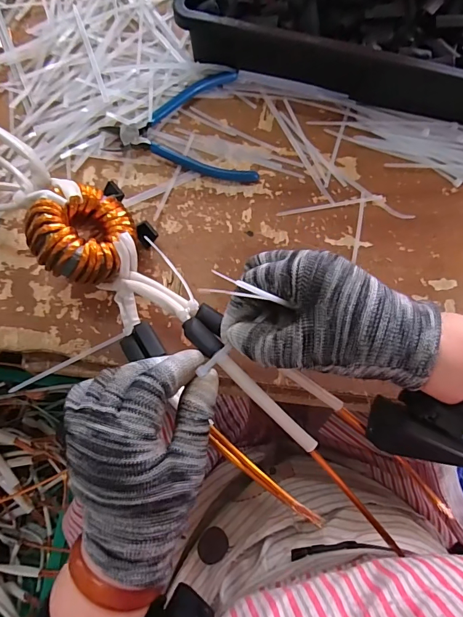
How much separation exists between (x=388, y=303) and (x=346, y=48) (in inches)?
10.86

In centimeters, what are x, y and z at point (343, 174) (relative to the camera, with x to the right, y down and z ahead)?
(10.9, -13.1, 37.9)

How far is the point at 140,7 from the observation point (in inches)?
16.34

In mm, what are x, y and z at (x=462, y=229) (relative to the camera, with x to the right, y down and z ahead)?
(219, -75, 369)

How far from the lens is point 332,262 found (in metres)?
0.22

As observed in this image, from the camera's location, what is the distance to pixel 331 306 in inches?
8.22

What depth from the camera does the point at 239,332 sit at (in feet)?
0.76

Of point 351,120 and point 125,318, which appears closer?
point 125,318

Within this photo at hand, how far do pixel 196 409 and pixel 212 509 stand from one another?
8.53 inches

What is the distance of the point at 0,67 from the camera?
0.40 meters

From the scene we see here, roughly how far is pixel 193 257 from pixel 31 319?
0.494 ft

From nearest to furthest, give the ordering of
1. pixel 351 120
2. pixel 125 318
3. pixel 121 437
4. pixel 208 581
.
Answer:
pixel 121 437, pixel 125 318, pixel 208 581, pixel 351 120

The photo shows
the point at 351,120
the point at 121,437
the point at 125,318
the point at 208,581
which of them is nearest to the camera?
the point at 121,437

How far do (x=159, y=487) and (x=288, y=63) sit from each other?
386 mm

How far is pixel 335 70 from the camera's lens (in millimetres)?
374

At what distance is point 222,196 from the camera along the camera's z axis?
1.217 feet

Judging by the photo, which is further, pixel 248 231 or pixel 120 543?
pixel 248 231

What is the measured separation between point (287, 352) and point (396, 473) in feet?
1.01

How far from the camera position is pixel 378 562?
0.703ft

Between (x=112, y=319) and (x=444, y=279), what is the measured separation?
0.30 meters

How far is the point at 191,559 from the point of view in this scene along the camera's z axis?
0.37 meters

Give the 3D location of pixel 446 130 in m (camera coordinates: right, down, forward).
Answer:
(0.213, -0.176, 0.384)
